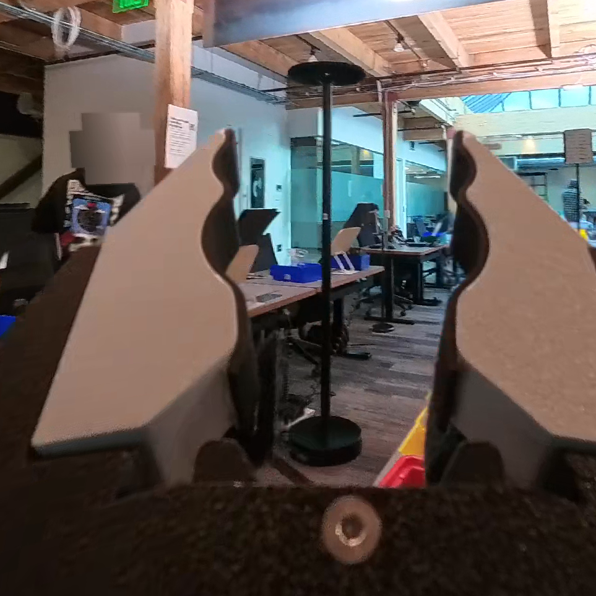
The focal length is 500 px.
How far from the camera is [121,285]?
0.088m

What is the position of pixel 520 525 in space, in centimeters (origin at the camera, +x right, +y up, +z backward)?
(2.3, -2.2, -5.5)

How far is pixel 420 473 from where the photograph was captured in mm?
739

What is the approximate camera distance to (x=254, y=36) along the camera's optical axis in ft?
10.473

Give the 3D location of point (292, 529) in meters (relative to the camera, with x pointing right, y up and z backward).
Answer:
(0.000, -0.022, -0.056)

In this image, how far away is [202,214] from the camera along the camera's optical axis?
100 millimetres

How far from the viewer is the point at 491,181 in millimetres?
103

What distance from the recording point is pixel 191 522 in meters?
0.058

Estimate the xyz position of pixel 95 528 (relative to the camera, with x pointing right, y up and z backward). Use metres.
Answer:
(-0.020, -0.022, -0.059)

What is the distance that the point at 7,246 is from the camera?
149.2cm

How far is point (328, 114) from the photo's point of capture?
2.399 m

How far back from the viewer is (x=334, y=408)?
324.5cm
